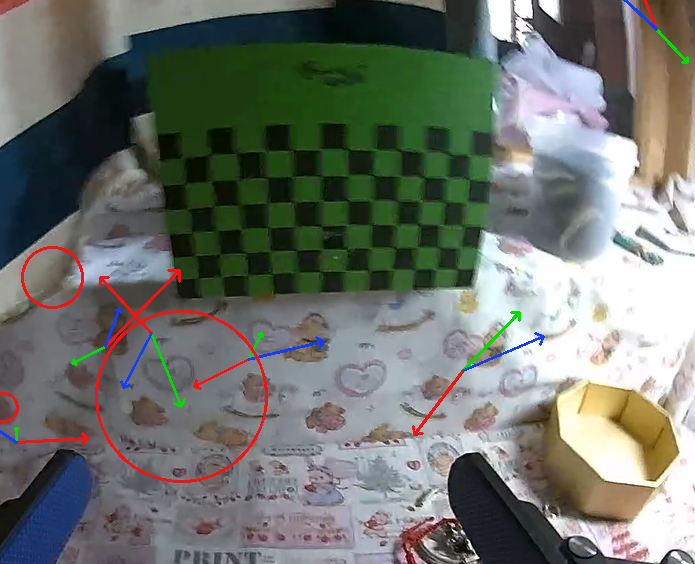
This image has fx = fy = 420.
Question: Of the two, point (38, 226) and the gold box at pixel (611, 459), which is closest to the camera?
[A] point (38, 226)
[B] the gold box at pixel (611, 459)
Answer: A

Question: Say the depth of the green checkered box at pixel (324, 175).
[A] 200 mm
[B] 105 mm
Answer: A

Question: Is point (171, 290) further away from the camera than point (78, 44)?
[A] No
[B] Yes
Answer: B

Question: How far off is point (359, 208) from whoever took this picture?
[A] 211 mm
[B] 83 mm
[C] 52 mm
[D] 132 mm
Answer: A

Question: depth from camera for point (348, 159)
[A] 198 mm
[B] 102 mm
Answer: A

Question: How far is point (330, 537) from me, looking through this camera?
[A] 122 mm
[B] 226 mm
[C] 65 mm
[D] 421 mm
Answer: B

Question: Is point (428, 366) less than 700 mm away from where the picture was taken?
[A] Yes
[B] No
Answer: A

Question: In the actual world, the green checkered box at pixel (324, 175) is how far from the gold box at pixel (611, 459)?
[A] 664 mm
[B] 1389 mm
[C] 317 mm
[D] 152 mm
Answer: C

